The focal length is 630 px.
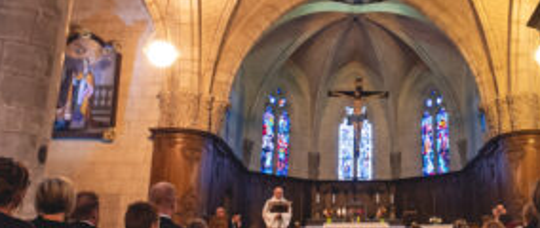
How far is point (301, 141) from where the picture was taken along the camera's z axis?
23253mm

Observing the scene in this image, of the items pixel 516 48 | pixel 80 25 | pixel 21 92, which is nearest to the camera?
pixel 21 92

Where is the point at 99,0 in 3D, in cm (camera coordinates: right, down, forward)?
(-434, -295, 1688)

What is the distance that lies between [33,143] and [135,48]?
31.9 feet

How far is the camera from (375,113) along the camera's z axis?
924 inches

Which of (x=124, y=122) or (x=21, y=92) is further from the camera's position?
(x=124, y=122)

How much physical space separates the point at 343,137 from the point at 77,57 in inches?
415

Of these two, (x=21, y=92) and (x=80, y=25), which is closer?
(x=21, y=92)

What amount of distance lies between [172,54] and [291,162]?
11.3 meters

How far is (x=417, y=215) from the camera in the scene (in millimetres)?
20906

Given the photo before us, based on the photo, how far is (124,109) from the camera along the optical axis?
1626 cm

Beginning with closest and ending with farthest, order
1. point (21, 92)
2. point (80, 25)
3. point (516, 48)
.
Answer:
point (21, 92) → point (516, 48) → point (80, 25)

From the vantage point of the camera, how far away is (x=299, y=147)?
23.2 meters

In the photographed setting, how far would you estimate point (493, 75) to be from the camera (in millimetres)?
14726

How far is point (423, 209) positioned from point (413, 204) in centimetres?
48

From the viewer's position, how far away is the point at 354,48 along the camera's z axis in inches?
906

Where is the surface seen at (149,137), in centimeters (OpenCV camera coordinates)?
(-286, 55, 1588)

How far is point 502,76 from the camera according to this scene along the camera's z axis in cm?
1449

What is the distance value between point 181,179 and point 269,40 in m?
7.30

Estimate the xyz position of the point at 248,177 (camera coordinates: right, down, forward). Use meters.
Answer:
(-0.63, 2.01, 20.55)

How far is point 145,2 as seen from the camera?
50.4 ft

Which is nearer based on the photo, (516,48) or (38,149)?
(38,149)

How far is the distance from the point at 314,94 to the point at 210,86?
8.37 m
